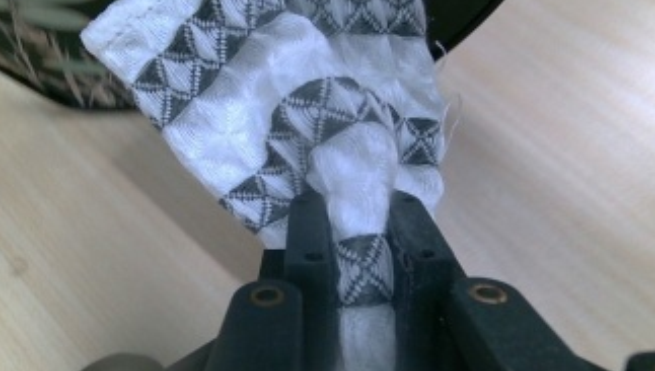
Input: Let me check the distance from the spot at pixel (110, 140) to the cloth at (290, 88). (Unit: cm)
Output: 9.0 cm
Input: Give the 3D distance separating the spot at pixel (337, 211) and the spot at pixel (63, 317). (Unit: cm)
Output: 10.0 cm
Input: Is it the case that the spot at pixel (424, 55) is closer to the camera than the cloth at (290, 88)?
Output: Nope
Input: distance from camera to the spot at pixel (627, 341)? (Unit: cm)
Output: 14.3 cm
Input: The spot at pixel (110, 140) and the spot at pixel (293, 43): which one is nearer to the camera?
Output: The spot at pixel (293, 43)
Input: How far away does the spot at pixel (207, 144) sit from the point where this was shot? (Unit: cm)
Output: 9.6 cm
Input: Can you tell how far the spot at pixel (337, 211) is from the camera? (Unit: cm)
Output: 9.0 cm
